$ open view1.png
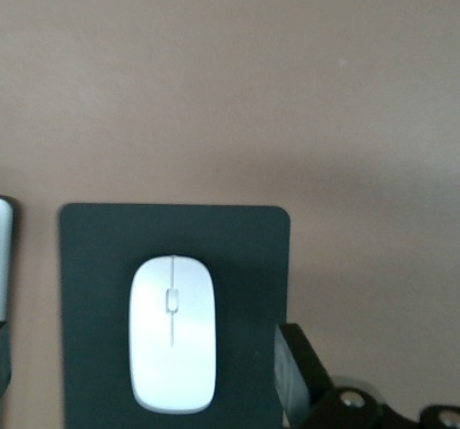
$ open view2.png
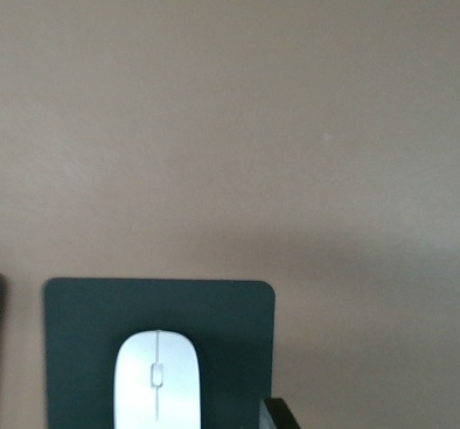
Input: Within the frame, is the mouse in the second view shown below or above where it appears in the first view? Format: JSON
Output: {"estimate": "below"}
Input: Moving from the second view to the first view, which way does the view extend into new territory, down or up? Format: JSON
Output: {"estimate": "down"}
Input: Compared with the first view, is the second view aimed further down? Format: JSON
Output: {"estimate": "no"}
